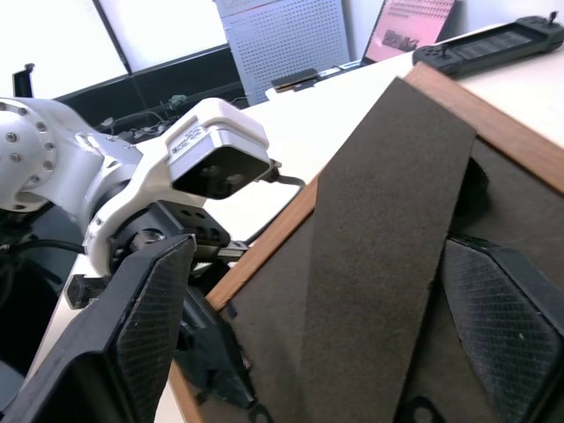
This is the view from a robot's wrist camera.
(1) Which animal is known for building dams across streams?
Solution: The beaver is known for building dams across streams.
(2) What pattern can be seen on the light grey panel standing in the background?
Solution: The panel is covered with a regular grid of small dots or holes.
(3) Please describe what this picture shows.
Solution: The picture shows a white robotic arm reaching over a wood-edged area with a dark surface on a pale table, with a dark flat panel between black gripper fingers in the foreground.
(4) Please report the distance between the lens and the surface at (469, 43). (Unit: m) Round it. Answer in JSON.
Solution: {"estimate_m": 0.60}
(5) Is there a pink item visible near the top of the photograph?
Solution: Yes, there is.
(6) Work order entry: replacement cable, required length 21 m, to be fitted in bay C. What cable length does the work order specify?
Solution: The work order specifies a cable length of 21 m.
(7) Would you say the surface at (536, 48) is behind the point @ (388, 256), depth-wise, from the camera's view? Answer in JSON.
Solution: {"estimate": true}
